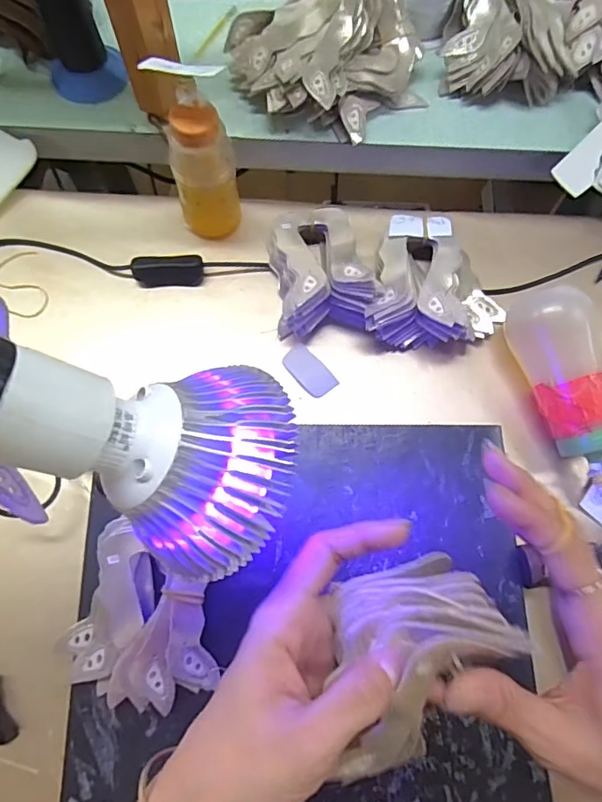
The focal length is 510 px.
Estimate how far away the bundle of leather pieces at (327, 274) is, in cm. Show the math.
Opposite edges: (310, 212), (310, 334)
Physical span ≈ 10.3 cm
Apparent span = 334 − 212 = 122 px
Depth = focal length × physical span / apparent span = 510 × 10.3 / 122 = 43.1 cm
